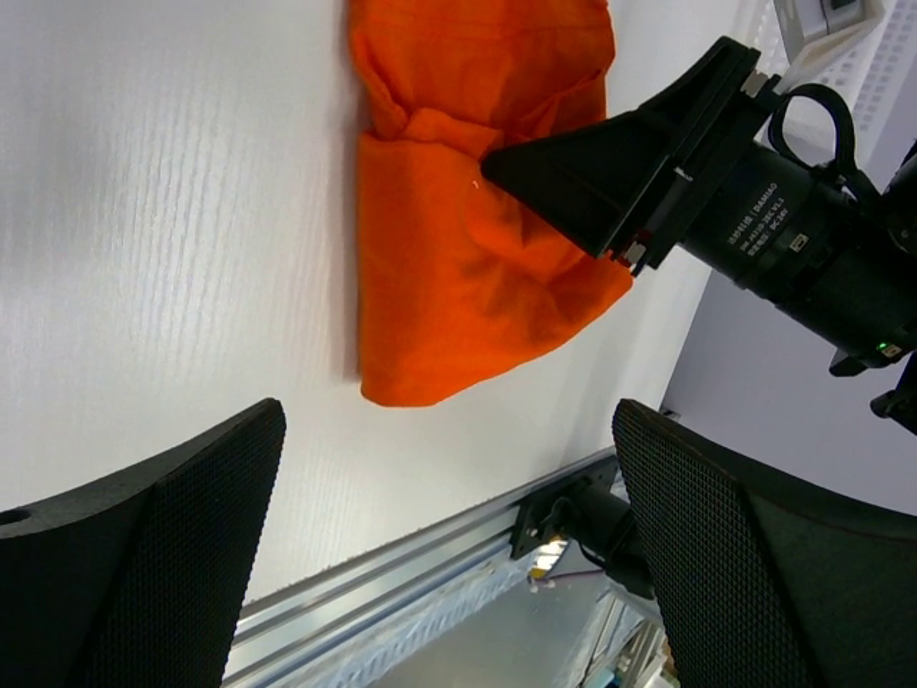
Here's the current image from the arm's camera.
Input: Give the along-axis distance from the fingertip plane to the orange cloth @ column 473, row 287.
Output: roughly 12.5 cm
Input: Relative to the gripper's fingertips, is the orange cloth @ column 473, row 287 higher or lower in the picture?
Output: higher
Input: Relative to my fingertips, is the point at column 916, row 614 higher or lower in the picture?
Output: lower
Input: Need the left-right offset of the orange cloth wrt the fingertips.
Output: right 1.1 cm
